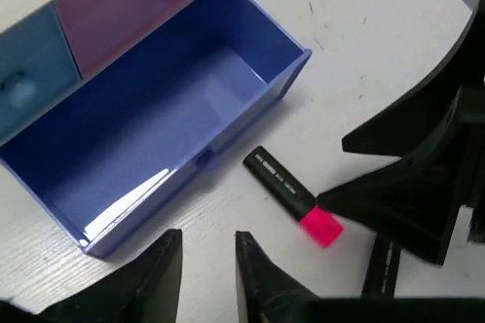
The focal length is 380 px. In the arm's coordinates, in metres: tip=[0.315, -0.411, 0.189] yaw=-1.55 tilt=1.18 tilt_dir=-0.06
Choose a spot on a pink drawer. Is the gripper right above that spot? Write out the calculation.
Pink drawer: at (113, 8)
Where the gripper would land: (178, 275)
Gap right in the picture ≈ -0.052 m
Gap up in the picture ≈ 0.145 m
Picture right, in the arm's axes = (cos(yaw), sin(yaw)) = (cos(-1.55), sin(-1.55)) = (0.021, -1.000)
Picture up, in the arm's axes = (-sin(yaw), cos(yaw)) = (1.000, 0.021)
Move = gap right × picture right + gap up × picture up = -0.052 × (0.021, -1.000) + 0.145 × (1.000, 0.021) = (0.144, 0.055) m
New position = tip + move = (0.315, -0.411) + (0.144, 0.055) = (0.459, -0.356) m
Distance to move = √(0.144² + 0.055²) = 0.154 m
Lined up (within 0.02 m)? 0.154 ≥ 0.02, so no
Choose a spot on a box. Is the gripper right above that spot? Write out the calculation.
Box: at (156, 100)
Where the gripper would land: (178, 275)
Gap right in the picture ≈ -0.026 m
Gap up in the picture ≈ 0.156 m
Picture right, in the arm's axes = (cos(yaw), sin(yaw)) = (cos(-1.55), sin(-1.55)) = (0.021, -1.000)
Picture up, in the arm's axes = (-sin(yaw), cos(yaw)) = (1.000, 0.021)
Move = gap right × picture right + gap up × picture up = -0.026 × (0.021, -1.000) + 0.156 × (1.000, 0.021) = (0.155, 0.029) m
New position = tip + move = (0.315, -0.411) + (0.155, 0.029) = (0.470, -0.382) m
Distance to move = √(0.155² + 0.029²) = 0.158 m
Lined up (within 0.02 m)? 0.158 ≥ 0.02, so no
